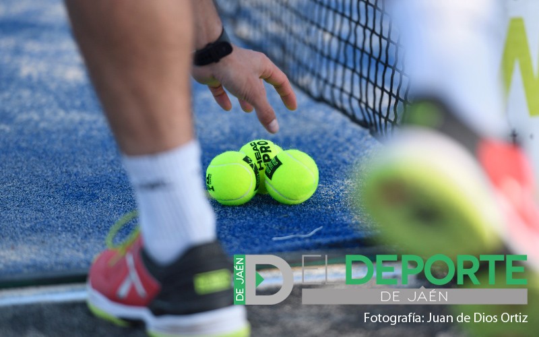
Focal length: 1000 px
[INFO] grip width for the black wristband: 2 cm
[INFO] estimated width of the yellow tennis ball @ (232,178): 7 cm
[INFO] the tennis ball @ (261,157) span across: 7 cm
